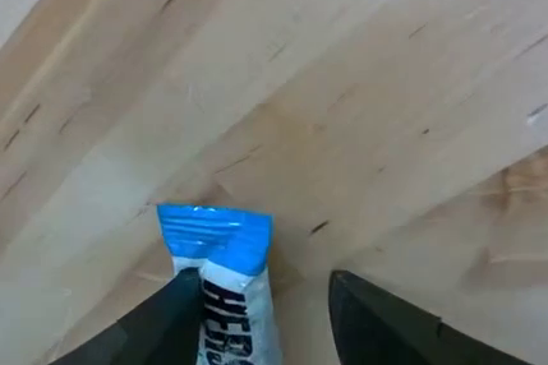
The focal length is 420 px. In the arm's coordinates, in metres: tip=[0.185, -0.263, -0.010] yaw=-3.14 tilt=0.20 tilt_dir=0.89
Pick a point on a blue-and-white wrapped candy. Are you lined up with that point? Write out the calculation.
Blue-and-white wrapped candy: pixel (222, 315)
Where the gripper would land: (266, 286)
Error right in the picture ≈ -0.010 m
Error up in the picture ≈ 0.001 m
Picture right, in the arm's axes = (cos(yaw), sin(yaw)) = (cos(-3.14), sin(-3.14)) = (-1.000, -0.002)
Picture up, in the arm's axes = (-sin(yaw), cos(yaw)) = (0.002, -1.000)
Move = error right × picture right + error up × picture up = -0.010 × (-1.000, -0.002) + 0.001 × (0.002, -1.000) = (0.010, -0.001) m
Goal = tip + move = (0.185, -0.263) + (0.010, -0.001) = (0.195, -0.264) m
Length of the move = √(0.010² + (-0.001)²) = 0.010 m
Lined up (within 0.02 m)? 0.010 < 0.02, so yes
